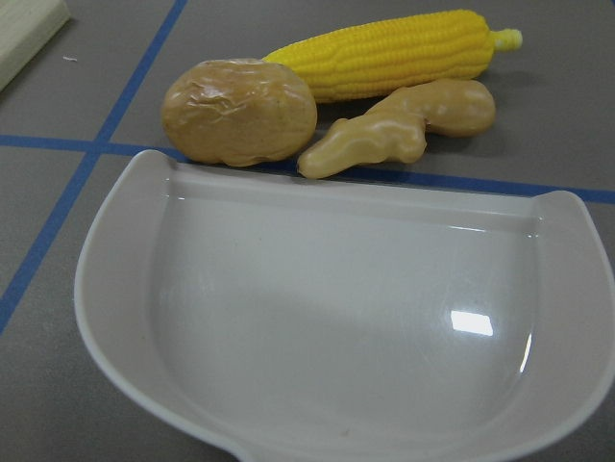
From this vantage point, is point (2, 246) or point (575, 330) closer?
point (575, 330)

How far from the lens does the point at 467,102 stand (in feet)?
0.91

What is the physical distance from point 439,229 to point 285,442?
5.40 inches

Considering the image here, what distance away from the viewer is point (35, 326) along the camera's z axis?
21.6 centimetres

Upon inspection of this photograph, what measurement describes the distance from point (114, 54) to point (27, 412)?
27.2 centimetres

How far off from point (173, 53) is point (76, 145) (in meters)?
0.12

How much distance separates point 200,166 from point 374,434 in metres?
0.18

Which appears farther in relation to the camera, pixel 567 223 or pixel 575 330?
pixel 567 223

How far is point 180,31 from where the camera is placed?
373mm

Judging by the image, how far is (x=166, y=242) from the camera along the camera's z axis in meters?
0.24

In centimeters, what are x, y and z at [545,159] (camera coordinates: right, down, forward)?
(15.2, -4.8, 28.6)

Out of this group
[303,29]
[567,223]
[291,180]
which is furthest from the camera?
[303,29]

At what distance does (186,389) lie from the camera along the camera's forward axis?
0.20m

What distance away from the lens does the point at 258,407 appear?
0.19 metres

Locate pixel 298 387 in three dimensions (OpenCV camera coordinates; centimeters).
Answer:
(-0.4, 6.8, 19.9)

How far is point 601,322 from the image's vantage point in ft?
0.61

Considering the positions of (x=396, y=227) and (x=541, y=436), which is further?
(x=396, y=227)

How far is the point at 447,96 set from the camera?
0.908 feet

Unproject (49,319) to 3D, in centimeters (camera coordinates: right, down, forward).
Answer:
(-12.7, 4.2, 21.9)

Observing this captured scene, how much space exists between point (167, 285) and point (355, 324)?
9.7 cm

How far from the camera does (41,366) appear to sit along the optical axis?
0.20 m

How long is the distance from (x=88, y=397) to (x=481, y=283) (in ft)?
0.64

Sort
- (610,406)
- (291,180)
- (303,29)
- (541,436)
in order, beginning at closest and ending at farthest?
(541,436), (610,406), (291,180), (303,29)
